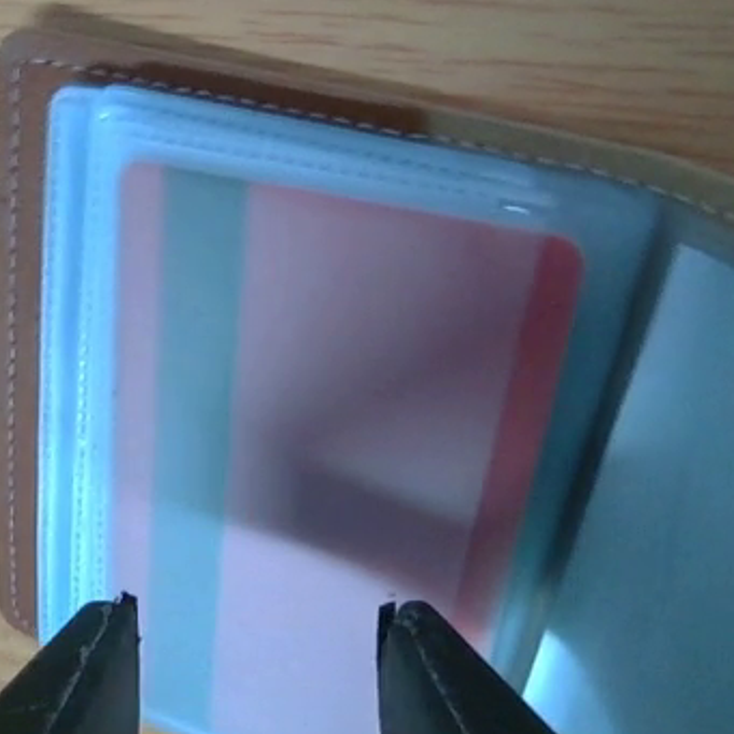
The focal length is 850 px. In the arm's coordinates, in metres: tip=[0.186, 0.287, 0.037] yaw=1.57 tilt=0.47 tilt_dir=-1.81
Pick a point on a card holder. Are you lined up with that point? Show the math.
Card holder: at (384, 347)
Where the gripper would land: (313, 571)
Error right in the picture ≈ 0.008 m
Error up in the picture ≈ 0.032 m
Picture right, in the arm's axes = (cos(yaw), sin(yaw)) = (cos(1.57), sin(1.57)) = (0.001, 1.000)
Picture up, in the arm's axes = (-sin(yaw), cos(yaw)) = (-1.000, 0.001)
Move = error right × picture right + error up × picture up = 0.008 × (0.001, 1.000) + 0.032 × (-1.000, 0.001) = (-0.032, 0.008) m
Goal = tip + move = (0.186, 0.287) + (-0.032, 0.008) = (0.154, 0.295) m
Distance to move = √((-0.032)² + 0.008²) = 0.033 m
Lined up (within 0.02 m)? 0.033 ≥ 0.02, so no
